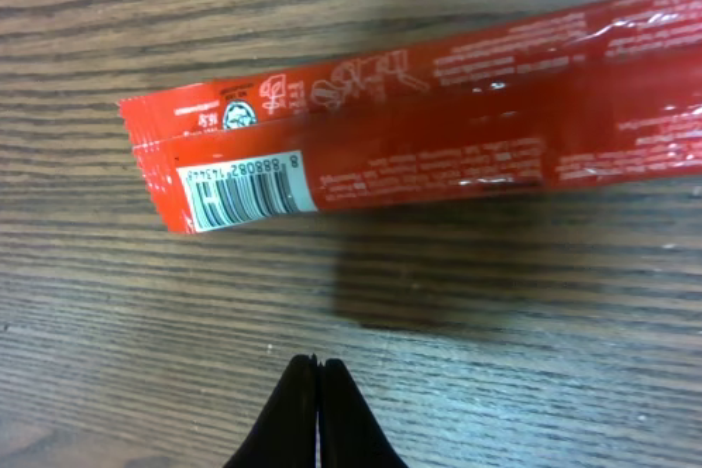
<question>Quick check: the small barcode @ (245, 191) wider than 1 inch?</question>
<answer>No.</answer>
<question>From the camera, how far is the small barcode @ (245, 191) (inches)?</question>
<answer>3.9</answer>
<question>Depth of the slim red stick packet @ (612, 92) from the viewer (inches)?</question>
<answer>2.9</answer>
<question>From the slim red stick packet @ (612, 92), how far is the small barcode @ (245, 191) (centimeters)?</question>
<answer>7.0</answer>
